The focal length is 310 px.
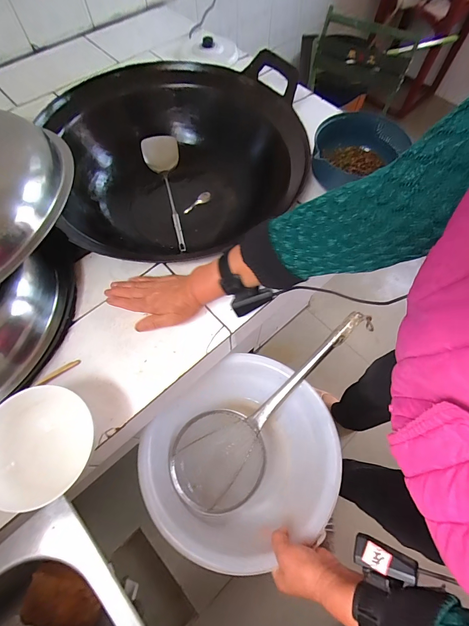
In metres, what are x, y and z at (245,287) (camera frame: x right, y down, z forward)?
(0.016, -0.037, 0.460)

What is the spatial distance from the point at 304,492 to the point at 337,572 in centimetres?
17.5

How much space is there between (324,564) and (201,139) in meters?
0.94

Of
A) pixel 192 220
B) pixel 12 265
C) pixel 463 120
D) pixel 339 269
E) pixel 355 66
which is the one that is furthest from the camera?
pixel 355 66

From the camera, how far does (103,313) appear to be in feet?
1.75

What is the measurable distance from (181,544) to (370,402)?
56.1cm

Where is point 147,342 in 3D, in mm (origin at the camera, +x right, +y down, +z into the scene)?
(-144, 49, 516)

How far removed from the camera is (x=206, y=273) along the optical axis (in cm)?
47.8

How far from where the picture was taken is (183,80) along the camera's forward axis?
80.4 centimetres

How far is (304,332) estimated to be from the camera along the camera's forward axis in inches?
51.68

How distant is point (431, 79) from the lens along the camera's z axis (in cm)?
210.9

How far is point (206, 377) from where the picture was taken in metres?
0.62

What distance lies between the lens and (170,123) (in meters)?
0.83

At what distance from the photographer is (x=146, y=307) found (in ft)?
1.65

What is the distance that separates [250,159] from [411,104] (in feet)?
6.74

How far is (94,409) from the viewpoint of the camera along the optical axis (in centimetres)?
46.5

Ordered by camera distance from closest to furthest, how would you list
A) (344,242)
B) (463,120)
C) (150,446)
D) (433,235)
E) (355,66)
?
(463,120) → (433,235) → (344,242) → (150,446) → (355,66)

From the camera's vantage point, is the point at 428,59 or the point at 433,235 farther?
the point at 428,59

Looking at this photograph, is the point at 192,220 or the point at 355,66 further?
the point at 355,66

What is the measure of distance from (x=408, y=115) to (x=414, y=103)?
73 mm

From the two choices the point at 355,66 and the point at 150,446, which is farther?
the point at 355,66

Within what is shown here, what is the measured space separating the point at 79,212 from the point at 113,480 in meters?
0.89

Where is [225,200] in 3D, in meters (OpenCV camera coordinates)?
(-0.025, -0.298, 0.822)
